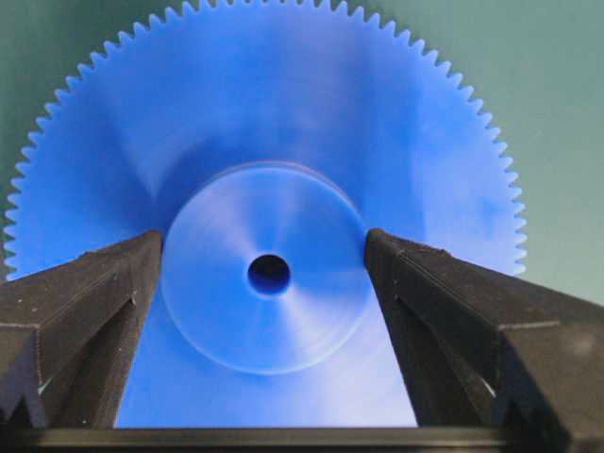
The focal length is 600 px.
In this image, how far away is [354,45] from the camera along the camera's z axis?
0.541ft

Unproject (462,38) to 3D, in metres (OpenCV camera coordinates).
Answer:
(0.048, -0.052, 0.168)

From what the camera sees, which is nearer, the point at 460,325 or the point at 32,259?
the point at 460,325

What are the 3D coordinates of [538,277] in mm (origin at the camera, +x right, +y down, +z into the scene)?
(80, 18, 193)

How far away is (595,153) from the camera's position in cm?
17.8

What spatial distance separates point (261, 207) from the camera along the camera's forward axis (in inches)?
6.52

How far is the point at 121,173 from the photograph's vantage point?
0.570 feet

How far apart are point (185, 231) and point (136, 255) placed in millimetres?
27

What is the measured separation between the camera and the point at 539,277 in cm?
19.3

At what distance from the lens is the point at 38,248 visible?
0.591 feet

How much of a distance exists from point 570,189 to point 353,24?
0.274 ft

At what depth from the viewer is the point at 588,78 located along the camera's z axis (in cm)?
17.0

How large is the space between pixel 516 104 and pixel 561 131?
1.6 cm

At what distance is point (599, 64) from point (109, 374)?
15.3 cm

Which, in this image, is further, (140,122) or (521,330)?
(140,122)

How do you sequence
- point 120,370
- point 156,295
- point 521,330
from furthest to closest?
point 156,295 > point 120,370 > point 521,330

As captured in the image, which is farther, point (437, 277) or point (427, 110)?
point (427, 110)

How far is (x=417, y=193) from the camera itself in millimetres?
179

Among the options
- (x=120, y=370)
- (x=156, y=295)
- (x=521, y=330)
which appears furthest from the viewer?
(x=156, y=295)

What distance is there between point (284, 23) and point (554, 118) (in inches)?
3.28

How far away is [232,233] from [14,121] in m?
0.07

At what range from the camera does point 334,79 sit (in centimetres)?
16.8

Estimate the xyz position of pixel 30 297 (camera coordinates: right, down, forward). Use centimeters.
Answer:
(-4.7, 1.4, 10.9)
